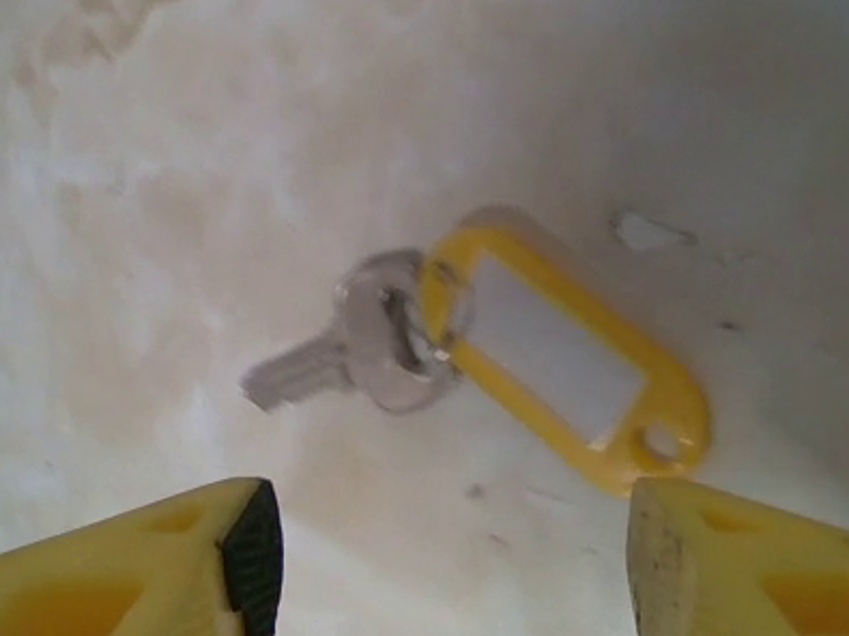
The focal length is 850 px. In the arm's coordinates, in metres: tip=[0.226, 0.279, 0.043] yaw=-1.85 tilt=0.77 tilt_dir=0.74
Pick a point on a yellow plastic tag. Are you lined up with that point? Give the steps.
Yellow plastic tag: at (559, 355)
Spot straight below the gripper: (591, 442)
Error right in the picture ~ -0.005 m
Error up in the picture ~ 0.011 m
Picture right, in the arm's axes = (cos(yaw), sin(yaw)) = (cos(-1.85), sin(-1.85)) = (-0.276, -0.961)
Picture up, in the arm's axes = (-sin(yaw), cos(yaw)) = (0.961, -0.276)
Move = error right * picture right + error up * picture up = -0.005 * (-0.276, -0.961) + 0.011 * (0.961, -0.276) = (0.012, 0.002) m
New position = tip + move = (0.226, 0.279) + (0.012, 0.002) = (0.238, 0.281) m
Distance to move = sqrt(0.012**2 + 0.002**2) = 0.012 m
Lined up (within 0.02 m)? 0.012 < 0.02, so yes
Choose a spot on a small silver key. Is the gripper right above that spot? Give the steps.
Small silver key: at (340, 351)
Spot straight below the gripper: (591, 442)
Error right in the picture ~ -0.050 m
Error up in the picture ~ 0.004 m
Picture right, in the arm's axes = (cos(yaw), sin(yaw)) = (cos(-1.85), sin(-1.85)) = (-0.276, -0.961)
Picture up, in the arm's axes = (-sin(yaw), cos(yaw)) = (0.961, -0.276)
Move = error right * picture right + error up * picture up = -0.050 * (-0.276, -0.961) + 0.004 * (0.961, -0.276) = (0.018, 0.047) m
New position = tip + move = (0.226, 0.279) + (0.018, 0.047) = (0.244, 0.326) m
Distance to move = sqrt(0.018**2 + 0.047**2) = 0.050 m
Lined up (within 0.02 m)? 0.050 >= 0.02, so no
